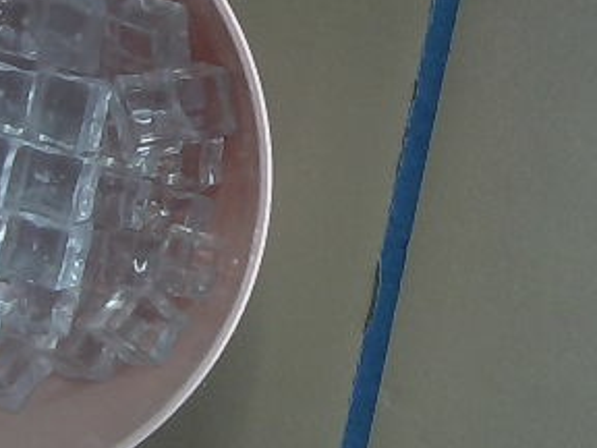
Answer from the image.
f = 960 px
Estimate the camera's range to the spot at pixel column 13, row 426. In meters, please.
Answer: Approx. 0.340 m
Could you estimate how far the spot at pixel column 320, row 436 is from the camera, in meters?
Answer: Approx. 0.386 m
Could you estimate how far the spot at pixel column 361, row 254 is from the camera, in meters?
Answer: Approx. 0.376 m
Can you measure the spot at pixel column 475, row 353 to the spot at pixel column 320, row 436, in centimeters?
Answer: Approx. 6.9 cm
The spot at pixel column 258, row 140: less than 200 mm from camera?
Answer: No
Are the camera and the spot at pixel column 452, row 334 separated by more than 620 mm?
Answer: No
